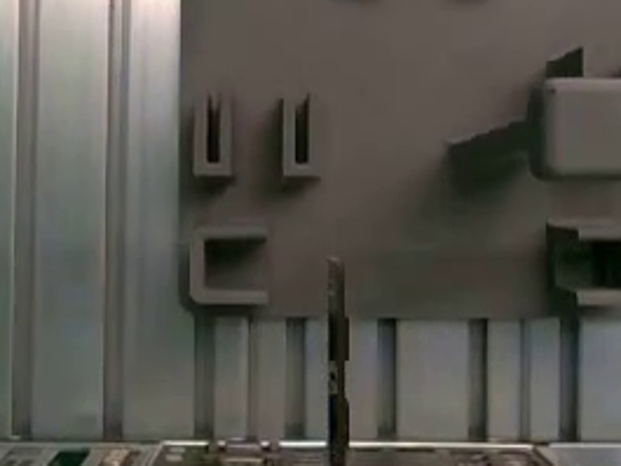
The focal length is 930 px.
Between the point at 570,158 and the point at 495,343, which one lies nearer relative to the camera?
the point at 570,158

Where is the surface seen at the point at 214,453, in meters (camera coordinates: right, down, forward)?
(-0.038, 0.087, 0.373)

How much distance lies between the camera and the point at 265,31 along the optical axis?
393mm

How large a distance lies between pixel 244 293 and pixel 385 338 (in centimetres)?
7.8

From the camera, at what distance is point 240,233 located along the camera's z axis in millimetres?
358

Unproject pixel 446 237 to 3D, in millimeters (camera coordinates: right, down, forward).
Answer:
(58, 2, 399)

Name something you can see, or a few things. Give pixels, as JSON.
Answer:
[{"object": "ram", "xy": [336, 382]}]

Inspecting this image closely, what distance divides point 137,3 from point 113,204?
0.289ft

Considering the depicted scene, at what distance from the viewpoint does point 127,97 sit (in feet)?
1.304

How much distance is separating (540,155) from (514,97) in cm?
14.1

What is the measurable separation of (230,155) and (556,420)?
0.180m

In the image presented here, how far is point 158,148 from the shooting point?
39.8 centimetres

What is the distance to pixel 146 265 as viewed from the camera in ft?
1.311

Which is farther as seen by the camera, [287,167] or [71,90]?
[71,90]

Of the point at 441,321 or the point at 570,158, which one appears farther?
the point at 441,321

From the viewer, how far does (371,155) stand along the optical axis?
0.397 metres

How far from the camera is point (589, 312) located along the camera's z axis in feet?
1.320

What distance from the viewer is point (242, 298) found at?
35.9 cm
